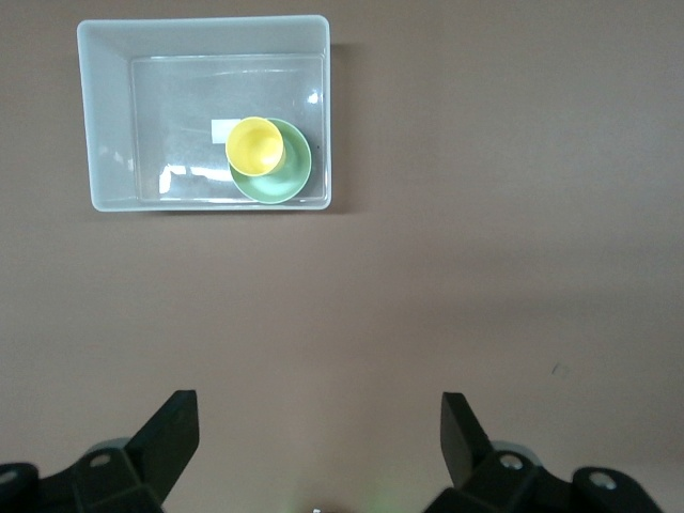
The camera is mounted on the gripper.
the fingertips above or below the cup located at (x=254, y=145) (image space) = below
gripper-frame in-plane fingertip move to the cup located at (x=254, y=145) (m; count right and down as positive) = -0.11, -0.18
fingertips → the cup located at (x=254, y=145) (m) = 0.44
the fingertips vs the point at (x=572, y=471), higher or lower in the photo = higher
